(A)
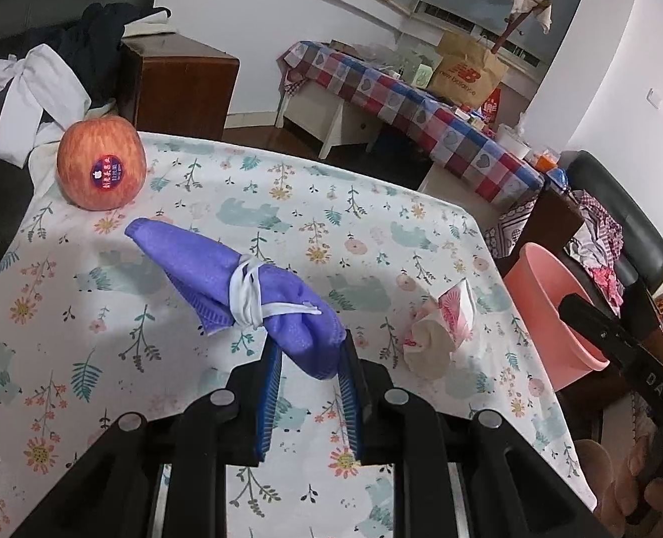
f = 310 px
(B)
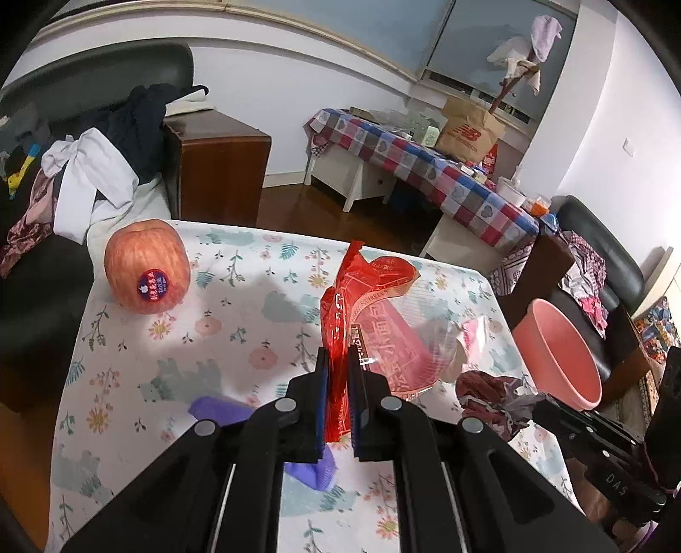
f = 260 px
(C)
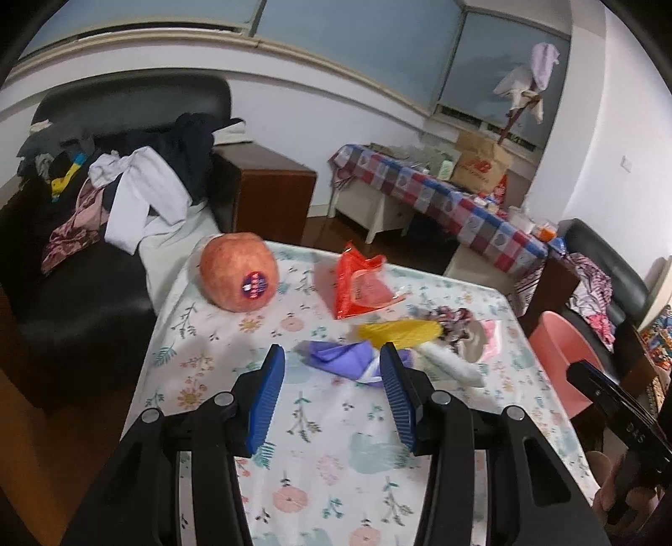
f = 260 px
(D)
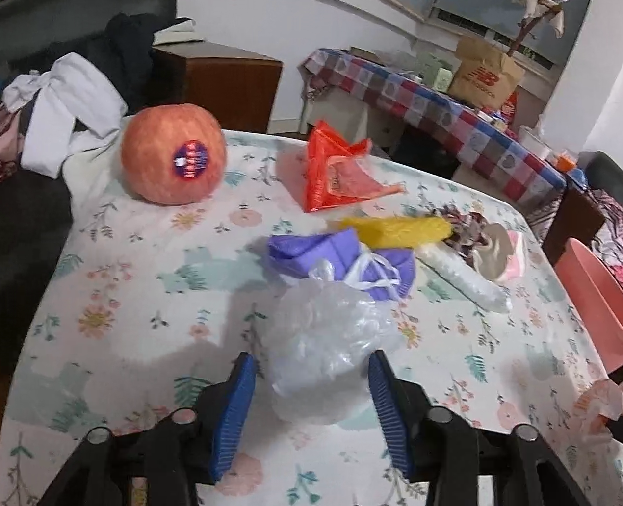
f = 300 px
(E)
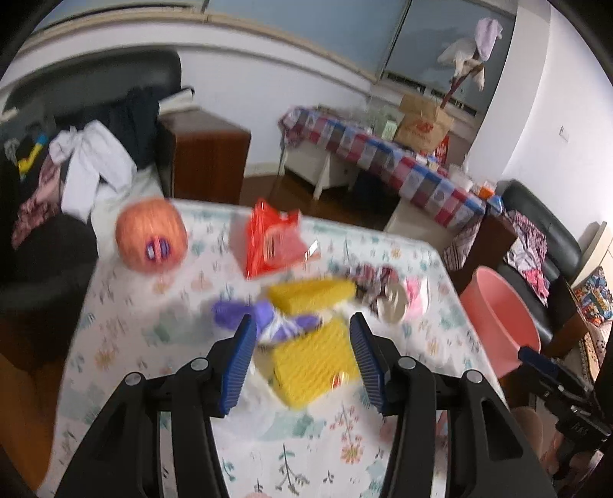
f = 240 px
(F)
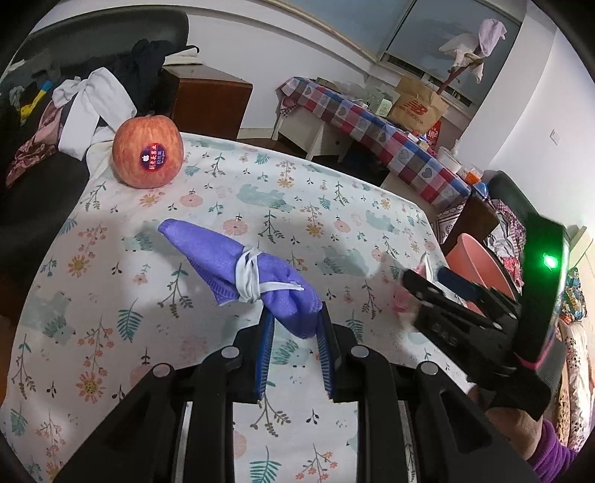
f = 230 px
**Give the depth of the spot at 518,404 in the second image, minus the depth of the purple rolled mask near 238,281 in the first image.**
3.3 centimeters

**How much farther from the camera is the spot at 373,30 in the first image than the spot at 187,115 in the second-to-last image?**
96.5 centimeters

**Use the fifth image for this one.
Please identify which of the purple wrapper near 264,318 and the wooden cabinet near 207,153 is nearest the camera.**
The purple wrapper

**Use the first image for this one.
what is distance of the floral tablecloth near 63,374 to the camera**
11.5 centimeters

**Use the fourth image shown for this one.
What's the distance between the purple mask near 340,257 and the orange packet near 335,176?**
11.1 centimeters

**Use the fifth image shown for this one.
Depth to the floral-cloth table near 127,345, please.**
15.2 centimeters

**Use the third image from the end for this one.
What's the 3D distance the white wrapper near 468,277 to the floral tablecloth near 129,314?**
24.4 centimeters

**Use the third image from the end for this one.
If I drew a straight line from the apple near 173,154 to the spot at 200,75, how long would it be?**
30.3 centimeters

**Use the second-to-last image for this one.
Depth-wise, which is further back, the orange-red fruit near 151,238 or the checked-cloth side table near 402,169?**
The checked-cloth side table

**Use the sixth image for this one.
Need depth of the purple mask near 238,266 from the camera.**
11.0 centimeters

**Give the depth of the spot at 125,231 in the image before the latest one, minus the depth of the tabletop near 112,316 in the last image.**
5.3 centimeters

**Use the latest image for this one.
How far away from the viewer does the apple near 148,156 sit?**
15.8 centimeters

